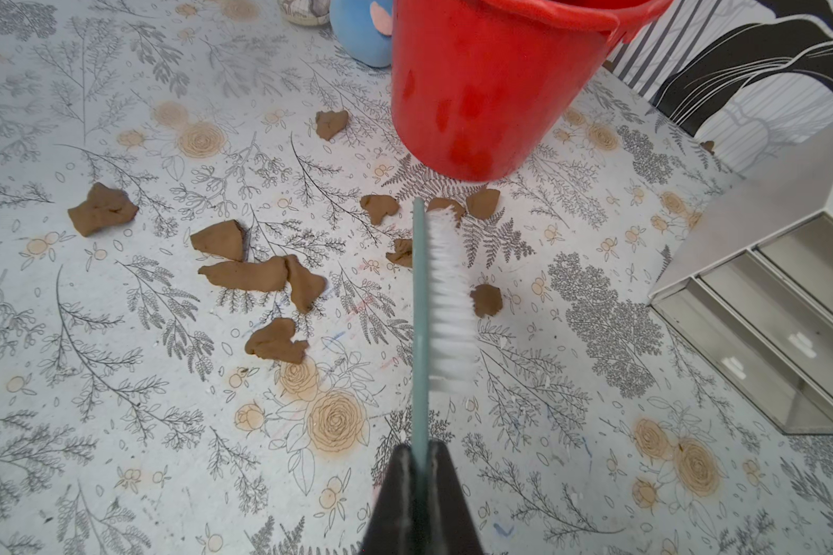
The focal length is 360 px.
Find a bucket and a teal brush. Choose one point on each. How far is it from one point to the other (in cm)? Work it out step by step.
Bucket: pixel (500, 53), depth ≈ 22.4 cm
Teal brush: pixel (443, 306), depth ≈ 11.6 cm
Gap across the image ≈ 14.2 cm
Depth gap = 22.4 - 11.6 = 10.8 cm
Distance = √(gap across the image² + depth gap²) = √(14.2² + 10.8²) = 17.8 cm
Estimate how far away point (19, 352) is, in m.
0.235
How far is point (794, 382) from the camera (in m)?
0.285
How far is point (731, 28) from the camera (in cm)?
41.7
